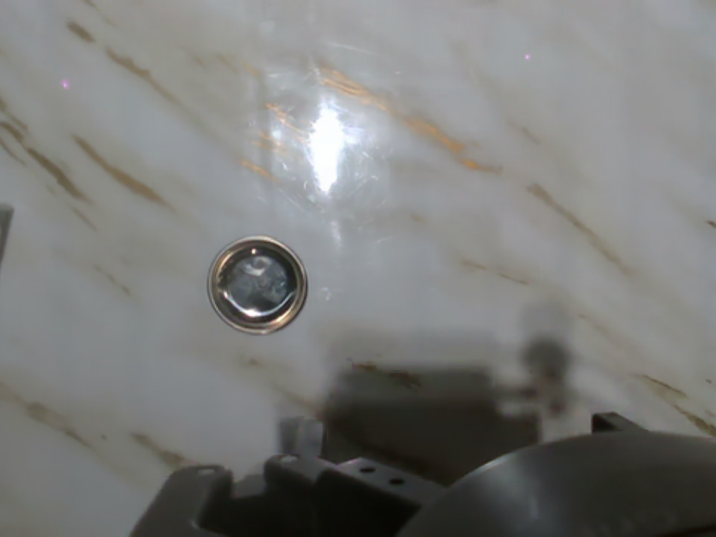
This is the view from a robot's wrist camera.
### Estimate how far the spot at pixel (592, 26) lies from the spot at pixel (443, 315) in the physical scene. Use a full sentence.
In the real scene, the spot at pixel (443, 315) and the spot at pixel (592, 26) are separated by 20.4 cm, point to point.

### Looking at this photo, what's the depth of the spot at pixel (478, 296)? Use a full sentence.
In this image, the depth of the spot at pixel (478, 296) is roughly 43.1 cm.

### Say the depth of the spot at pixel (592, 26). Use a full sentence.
The spot at pixel (592, 26) lies at roughly 43.0 cm from the camera.

